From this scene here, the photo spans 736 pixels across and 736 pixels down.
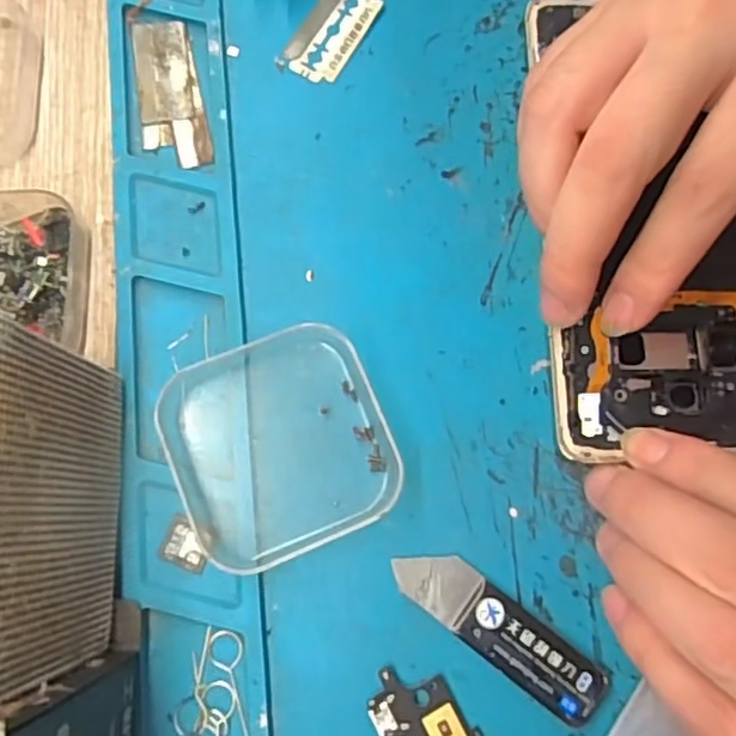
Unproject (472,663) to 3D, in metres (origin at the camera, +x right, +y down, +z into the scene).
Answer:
(0.030, 0.086, 0.211)

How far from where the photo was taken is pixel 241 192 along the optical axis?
0.239 meters

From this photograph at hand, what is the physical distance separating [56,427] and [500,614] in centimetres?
13.9

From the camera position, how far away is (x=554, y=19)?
0.242 metres

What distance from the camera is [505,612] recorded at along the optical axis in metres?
0.212

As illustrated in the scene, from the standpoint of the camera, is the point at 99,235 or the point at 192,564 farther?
the point at 99,235

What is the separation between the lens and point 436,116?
24.4cm

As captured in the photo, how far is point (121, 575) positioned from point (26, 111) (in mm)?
167

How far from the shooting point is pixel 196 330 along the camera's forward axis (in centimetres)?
23.1

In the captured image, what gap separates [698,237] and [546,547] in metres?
0.101

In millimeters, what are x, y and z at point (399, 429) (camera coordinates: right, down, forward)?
(10, 19, 225)

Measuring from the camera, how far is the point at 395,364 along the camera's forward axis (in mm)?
228

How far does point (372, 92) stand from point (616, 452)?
147 mm

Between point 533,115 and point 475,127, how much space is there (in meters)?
0.051

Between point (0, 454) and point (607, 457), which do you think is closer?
point (0, 454)

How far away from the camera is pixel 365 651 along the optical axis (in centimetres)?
21.4

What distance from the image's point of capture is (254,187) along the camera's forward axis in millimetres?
239

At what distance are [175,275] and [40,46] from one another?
0.109 m

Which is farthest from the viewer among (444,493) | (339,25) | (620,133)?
(339,25)

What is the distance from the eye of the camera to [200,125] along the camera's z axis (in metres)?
0.243

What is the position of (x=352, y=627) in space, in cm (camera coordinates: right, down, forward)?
(-0.5, 7.7, 21.5)

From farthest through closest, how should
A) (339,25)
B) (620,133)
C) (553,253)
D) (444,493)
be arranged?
(339,25), (444,493), (553,253), (620,133)
